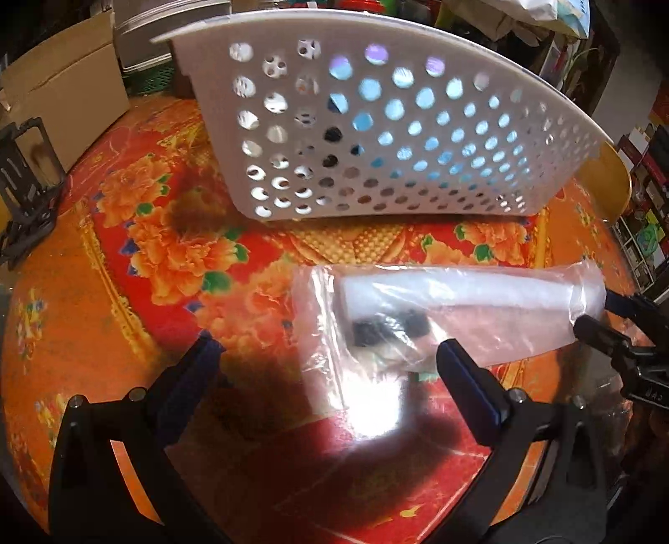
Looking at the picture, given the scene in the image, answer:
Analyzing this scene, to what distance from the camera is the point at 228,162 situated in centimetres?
11.0

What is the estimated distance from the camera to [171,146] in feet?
0.690

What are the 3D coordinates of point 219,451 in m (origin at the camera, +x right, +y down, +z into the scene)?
(-0.053, 0.092, 0.093)

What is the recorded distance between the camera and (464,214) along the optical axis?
0.611 ft

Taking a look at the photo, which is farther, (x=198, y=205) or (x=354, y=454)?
(x=198, y=205)

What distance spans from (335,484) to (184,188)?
0.224m

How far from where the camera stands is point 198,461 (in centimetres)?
8.8

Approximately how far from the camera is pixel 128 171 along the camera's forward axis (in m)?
0.190

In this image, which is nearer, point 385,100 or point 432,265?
point 385,100

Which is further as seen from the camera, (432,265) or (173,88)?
(173,88)

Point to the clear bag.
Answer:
[452, 317]

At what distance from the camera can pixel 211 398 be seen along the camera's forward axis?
0.352ft

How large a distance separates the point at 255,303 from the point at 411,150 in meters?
0.113

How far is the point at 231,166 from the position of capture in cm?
11.2

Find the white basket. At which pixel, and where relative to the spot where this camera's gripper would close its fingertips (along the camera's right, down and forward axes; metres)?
(376,138), offset (0.021, -0.089, -0.029)

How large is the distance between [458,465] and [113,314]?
225 mm

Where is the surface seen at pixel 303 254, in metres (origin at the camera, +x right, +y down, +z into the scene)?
(-0.015, -0.006, 0.156)

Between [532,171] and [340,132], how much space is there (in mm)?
134

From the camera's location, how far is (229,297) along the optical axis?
0.449 feet
